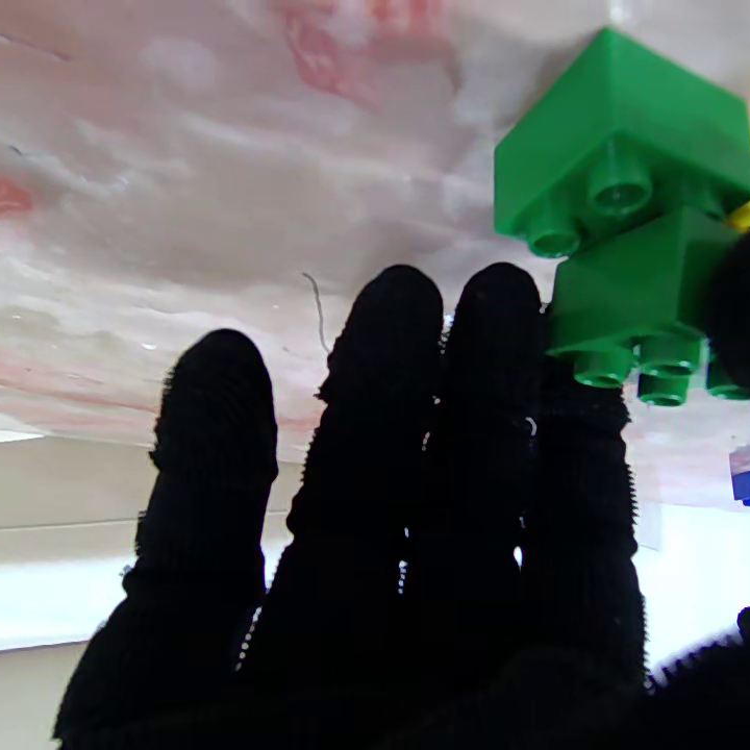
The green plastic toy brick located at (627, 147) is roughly three centimetres across.
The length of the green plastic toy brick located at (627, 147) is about four centimetres.
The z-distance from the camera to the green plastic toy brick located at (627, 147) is eight centimetres.
